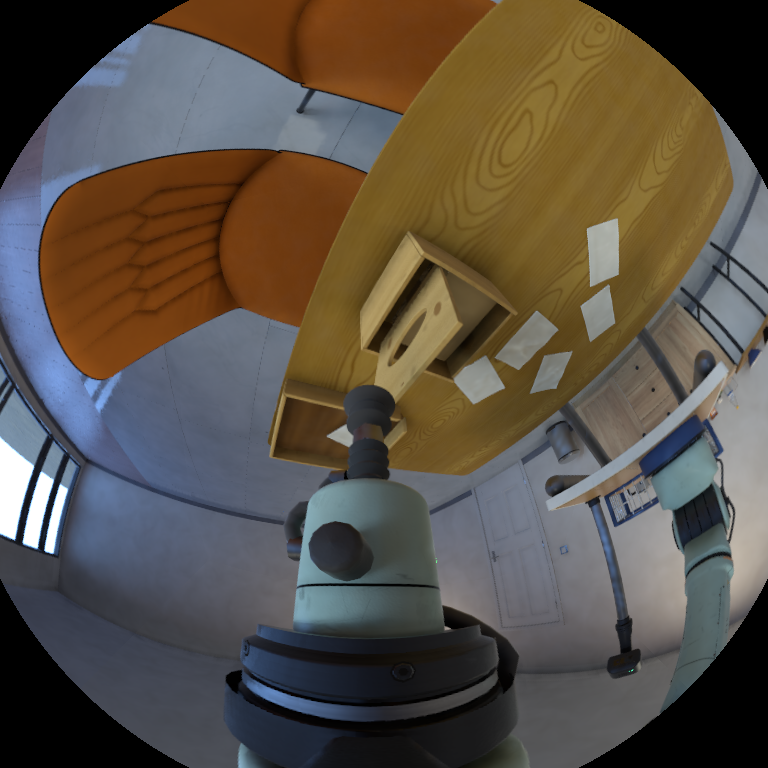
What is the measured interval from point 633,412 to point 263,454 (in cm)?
311.2

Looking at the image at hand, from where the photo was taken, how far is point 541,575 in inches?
73.27

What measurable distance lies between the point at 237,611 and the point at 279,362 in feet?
13.847

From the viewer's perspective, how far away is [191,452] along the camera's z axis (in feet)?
6.650

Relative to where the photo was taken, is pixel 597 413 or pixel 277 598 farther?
pixel 277 598

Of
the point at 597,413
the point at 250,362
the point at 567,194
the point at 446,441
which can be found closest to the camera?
the point at 567,194

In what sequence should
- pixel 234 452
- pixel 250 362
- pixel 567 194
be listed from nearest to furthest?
pixel 567 194 → pixel 250 362 → pixel 234 452

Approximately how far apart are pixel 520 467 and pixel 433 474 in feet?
3.510

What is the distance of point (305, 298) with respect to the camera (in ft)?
1.907

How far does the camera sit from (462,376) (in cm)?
41.7

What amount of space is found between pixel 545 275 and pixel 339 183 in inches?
16.03

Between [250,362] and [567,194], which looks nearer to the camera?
[567,194]

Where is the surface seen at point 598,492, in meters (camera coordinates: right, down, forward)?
(0.522, 0.264, 0.440)

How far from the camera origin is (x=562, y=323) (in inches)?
13.61

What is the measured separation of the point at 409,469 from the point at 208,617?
459.4cm

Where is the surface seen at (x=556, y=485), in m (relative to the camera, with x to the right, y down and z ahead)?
(0.371, 0.218, 0.443)

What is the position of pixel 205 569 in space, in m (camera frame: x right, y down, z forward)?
(-2.843, 2.954, 2.681)

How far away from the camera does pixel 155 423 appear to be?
165.5 centimetres

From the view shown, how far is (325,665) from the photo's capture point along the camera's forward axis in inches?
0.88

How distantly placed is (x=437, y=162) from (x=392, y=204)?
0.066 m

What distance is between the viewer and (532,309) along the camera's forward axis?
0.326 m

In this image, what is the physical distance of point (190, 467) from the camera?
90.00 inches

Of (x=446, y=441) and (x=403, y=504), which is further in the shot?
(x=446, y=441)
